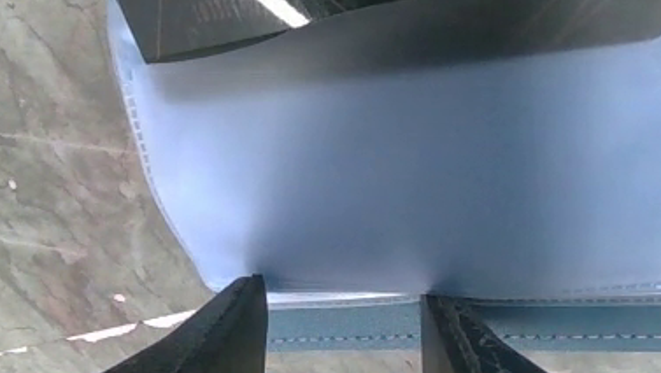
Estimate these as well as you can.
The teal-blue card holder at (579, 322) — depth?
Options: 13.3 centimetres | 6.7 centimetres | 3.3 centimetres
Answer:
13.3 centimetres
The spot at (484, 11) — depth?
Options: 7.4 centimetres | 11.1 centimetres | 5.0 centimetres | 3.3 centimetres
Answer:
11.1 centimetres
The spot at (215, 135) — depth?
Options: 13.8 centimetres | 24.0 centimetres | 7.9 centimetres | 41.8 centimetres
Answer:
13.8 centimetres
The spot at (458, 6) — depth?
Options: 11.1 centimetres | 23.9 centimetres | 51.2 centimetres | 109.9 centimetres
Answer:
11.1 centimetres
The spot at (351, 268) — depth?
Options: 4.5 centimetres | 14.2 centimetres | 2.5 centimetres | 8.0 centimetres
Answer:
14.2 centimetres
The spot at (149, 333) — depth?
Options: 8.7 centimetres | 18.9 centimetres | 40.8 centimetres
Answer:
18.9 centimetres
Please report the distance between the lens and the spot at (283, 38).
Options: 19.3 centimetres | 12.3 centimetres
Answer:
12.3 centimetres
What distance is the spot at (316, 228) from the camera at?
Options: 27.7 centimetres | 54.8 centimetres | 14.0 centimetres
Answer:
14.0 centimetres
